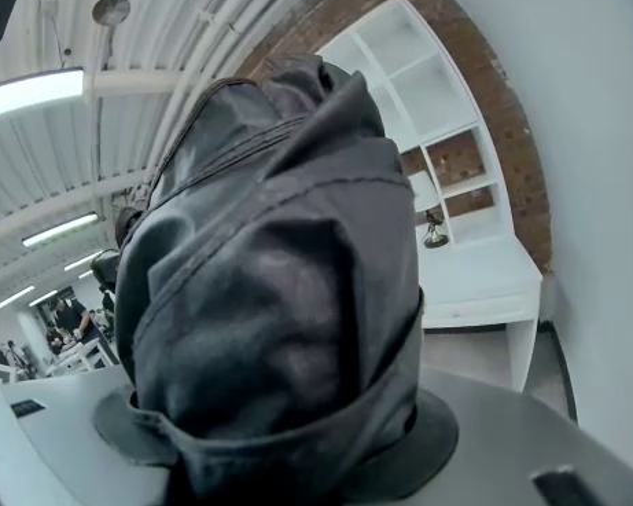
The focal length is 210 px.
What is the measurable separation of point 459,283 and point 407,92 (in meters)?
0.927

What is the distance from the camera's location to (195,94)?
1.303 meters

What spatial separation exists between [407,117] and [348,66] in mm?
548

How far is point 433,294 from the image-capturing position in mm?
758

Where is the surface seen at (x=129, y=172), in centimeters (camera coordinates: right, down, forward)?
(-274.1, -123.9, 220.5)

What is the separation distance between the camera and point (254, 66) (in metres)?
1.263

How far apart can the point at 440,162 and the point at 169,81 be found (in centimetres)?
213.3

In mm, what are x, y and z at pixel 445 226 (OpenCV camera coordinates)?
(702, -140, 1074)

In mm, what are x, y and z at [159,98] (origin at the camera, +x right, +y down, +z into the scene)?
(-1506, -1605, 1418)

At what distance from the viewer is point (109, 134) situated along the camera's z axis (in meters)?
1.349

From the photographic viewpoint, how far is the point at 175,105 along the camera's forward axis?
1266 millimetres

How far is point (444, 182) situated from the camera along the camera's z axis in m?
1.110

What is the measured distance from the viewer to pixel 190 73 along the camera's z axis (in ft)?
3.483

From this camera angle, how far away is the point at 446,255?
0.940 meters

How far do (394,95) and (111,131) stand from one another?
103.67 inches

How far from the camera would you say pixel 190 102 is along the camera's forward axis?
1361 mm
